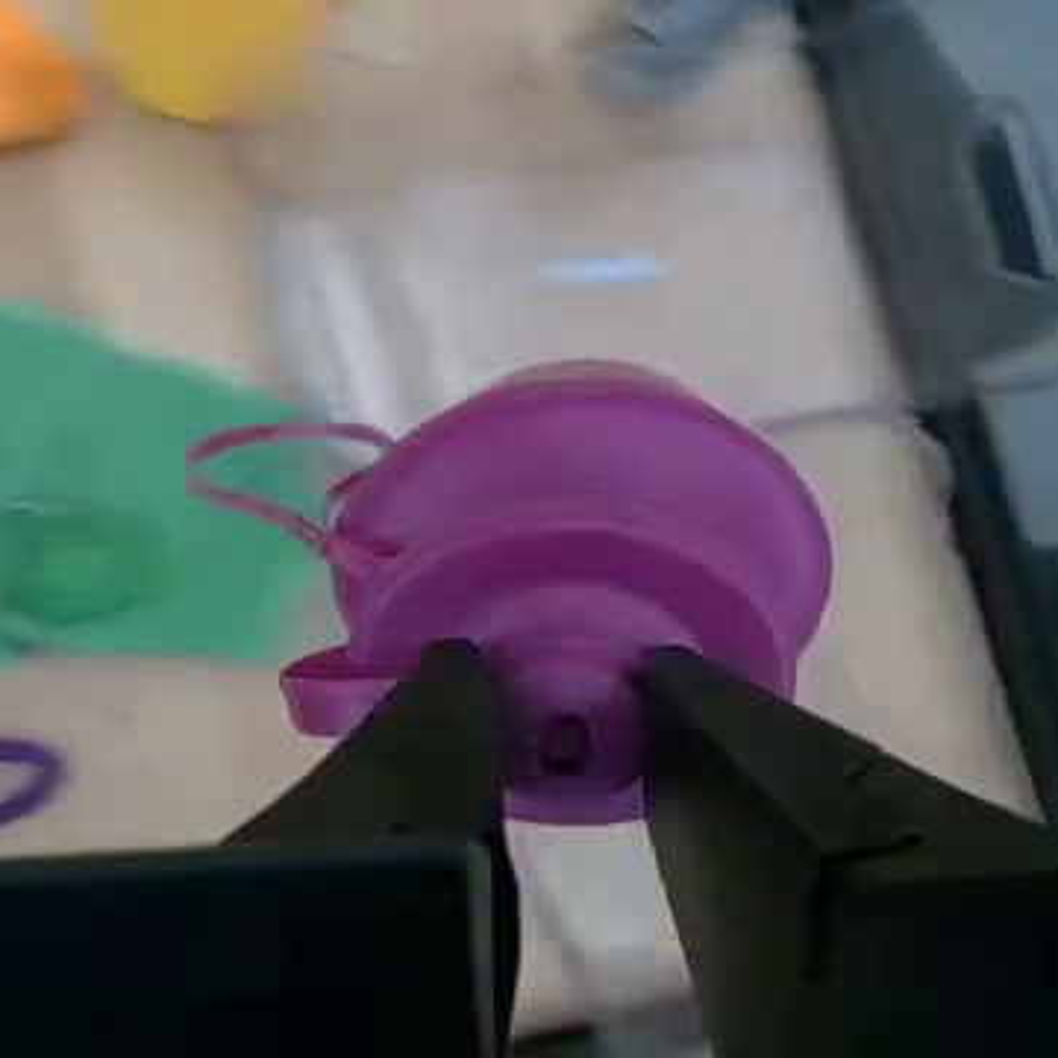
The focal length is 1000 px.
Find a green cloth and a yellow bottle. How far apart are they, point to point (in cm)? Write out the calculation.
Green cloth: at (1, 539), depth ≈ 37.3 cm
Yellow bottle: at (204, 54), depth ≈ 37.5 cm
Offset across the image ≈ 20.0 cm
Depth offset = 37.5 - 37.3 = 0.2 cm
Distance = sqrt(offset across the image^2 + depth offset^2) = sqrt(20.0^2 + 0.2^2) = 20.0 cm
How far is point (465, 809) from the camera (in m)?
0.068
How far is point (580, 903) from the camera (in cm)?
40.2
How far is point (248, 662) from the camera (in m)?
0.387
